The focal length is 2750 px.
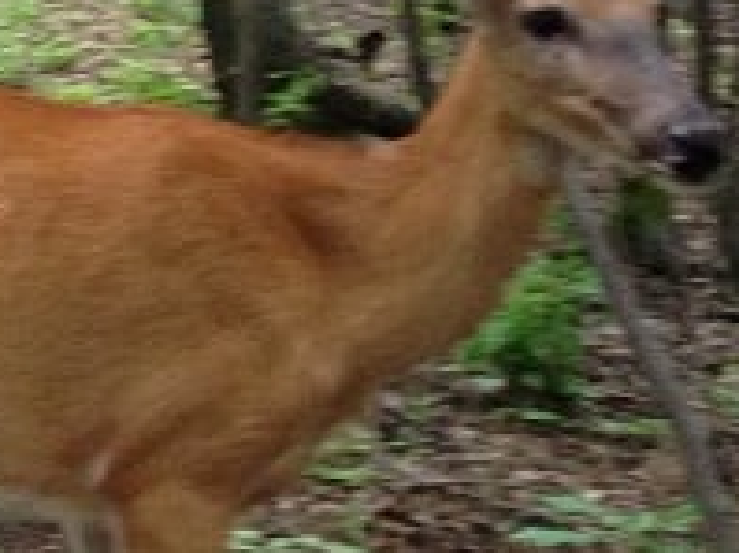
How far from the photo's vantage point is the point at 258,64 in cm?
912

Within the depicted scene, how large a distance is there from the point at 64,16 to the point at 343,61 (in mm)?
4068

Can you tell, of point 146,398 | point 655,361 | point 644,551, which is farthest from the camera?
point 644,551

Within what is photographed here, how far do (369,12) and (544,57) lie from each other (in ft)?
30.3

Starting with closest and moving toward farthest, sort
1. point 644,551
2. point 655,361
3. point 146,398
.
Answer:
point 146,398
point 655,361
point 644,551

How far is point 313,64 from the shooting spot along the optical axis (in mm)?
9804

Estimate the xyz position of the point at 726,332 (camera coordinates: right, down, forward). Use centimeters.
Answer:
(109, 17, 851)

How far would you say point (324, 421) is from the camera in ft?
15.3

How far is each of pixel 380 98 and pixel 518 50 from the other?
4.83m

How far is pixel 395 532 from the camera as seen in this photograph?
21.9ft

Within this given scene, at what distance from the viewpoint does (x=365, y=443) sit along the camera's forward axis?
24.0 ft

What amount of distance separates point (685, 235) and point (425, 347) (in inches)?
171

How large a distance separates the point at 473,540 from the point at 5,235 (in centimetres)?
243

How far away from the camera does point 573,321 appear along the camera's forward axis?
7.86 m

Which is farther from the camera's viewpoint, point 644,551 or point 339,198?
point 644,551

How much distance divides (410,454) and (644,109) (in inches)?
113

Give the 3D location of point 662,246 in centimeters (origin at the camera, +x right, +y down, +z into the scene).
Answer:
(85, -9, 810)

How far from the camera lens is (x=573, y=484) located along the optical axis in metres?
7.16

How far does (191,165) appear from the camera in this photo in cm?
469

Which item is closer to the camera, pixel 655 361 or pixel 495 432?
pixel 655 361

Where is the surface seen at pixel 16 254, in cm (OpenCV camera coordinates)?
(-58, -4, 449)

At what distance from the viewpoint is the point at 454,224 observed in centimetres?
480
